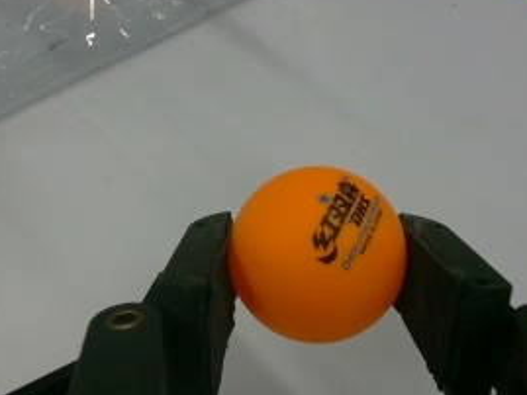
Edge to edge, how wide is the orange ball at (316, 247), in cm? 3.5 centimetres.
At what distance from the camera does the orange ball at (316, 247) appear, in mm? 79 millimetres.
